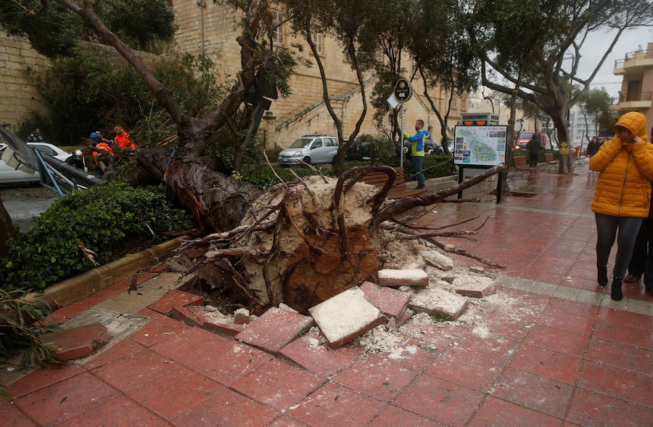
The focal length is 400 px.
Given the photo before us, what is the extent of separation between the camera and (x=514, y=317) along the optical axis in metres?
3.34

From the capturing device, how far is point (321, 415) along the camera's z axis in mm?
2188

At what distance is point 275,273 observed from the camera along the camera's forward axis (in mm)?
3822

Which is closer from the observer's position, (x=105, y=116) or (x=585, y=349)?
(x=585, y=349)

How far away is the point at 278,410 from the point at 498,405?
123 centimetres

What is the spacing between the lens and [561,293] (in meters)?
3.91

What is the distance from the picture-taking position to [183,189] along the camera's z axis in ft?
18.4

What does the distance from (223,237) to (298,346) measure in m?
1.43

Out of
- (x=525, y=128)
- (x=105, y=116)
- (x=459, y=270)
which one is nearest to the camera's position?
(x=459, y=270)

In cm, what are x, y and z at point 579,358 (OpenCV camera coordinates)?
(172, 99, 274)

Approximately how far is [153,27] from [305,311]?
18369mm

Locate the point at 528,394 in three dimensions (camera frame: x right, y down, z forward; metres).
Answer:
(1.18, 1.06, 2.35)

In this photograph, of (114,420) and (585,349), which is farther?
(585,349)

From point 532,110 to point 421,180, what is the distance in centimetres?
2908

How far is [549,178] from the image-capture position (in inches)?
612

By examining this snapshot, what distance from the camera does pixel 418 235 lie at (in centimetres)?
418

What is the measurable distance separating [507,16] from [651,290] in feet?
30.0

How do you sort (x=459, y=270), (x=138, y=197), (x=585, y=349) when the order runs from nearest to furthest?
1. (x=585, y=349)
2. (x=459, y=270)
3. (x=138, y=197)

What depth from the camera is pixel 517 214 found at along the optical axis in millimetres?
8016

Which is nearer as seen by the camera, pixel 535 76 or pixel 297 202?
pixel 297 202

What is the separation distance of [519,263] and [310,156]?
1572 cm

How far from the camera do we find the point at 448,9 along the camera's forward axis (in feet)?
43.8

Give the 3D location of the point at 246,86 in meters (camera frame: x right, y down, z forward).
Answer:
(-1.53, -2.42, 7.70)
